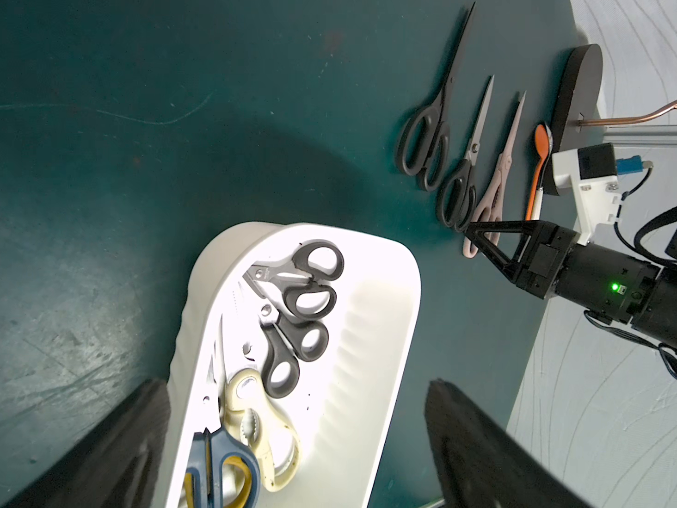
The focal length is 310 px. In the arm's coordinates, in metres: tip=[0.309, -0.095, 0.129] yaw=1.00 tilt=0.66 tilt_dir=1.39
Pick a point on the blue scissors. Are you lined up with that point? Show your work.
Blue scissors: at (218, 449)
Spot straight below the gripper: (189, 281)
Gap right in the image ~ 0.003 m
Gap up in the image ~ -0.099 m
Image right, in the arm's axes = (cos(yaw), sin(yaw)) = (cos(1.00), sin(1.00)) = (0.540, 0.841)
Image up, in the arm's axes = (-sin(yaw), cos(yaw)) = (-0.841, 0.540)
Move = gap right * image right + gap up * image up = 0.003 * (0.540, 0.841) + (-0.099) * (-0.841, 0.540) = (0.085, -0.051) m
Goal = tip + move = (0.309, -0.095) + (0.085, -0.051) = (0.394, -0.146) m
Distance to move = sqrt(0.085**2 + (-0.051)**2) = 0.099 m
Lined up (within 0.02 m)? 0.099 >= 0.02, so no
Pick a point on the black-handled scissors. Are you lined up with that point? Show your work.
Black-handled scissors: at (455, 201)
Spot straight below the gripper: (189, 281)
Gap right in the image ~ 0.291 m
Gap up in the image ~ 0.016 m
Image right, in the arm's axes = (cos(yaw), sin(yaw)) = (cos(1.00), sin(1.00)) = (0.540, 0.841)
Image up, in the arm's axes = (-sin(yaw), cos(yaw)) = (-0.841, 0.540)
Move = gap right * image right + gap up * image up = 0.291 * (0.540, 0.841) + 0.016 * (-0.841, 0.540) = (0.144, 0.253) m
Goal = tip + move = (0.309, -0.095) + (0.144, 0.253) = (0.453, 0.158) m
Distance to move = sqrt(0.144**2 + 0.253**2) = 0.291 m
Lined up (within 0.02 m)? 0.291 >= 0.02, so no
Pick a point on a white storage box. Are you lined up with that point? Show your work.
White storage box: at (341, 401)
Spot straight below the gripper: (189, 281)
Gap right in the image ~ 0.109 m
Gap up in the image ~ -0.122 m
Image right, in the arm's axes = (cos(yaw), sin(yaw)) = (cos(1.00), sin(1.00)) = (0.540, 0.841)
Image up, in the arm's axes = (-sin(yaw), cos(yaw)) = (-0.841, 0.540)
Move = gap right * image right + gap up * image up = 0.109 * (0.540, 0.841) + (-0.122) * (-0.841, 0.540) = (0.161, 0.026) m
Goal = tip + move = (0.309, -0.095) + (0.161, 0.026) = (0.470, -0.069) m
Distance to move = sqrt(0.161**2 + 0.026**2) = 0.163 m
Lined up (within 0.02 m)? 0.163 >= 0.02, so no
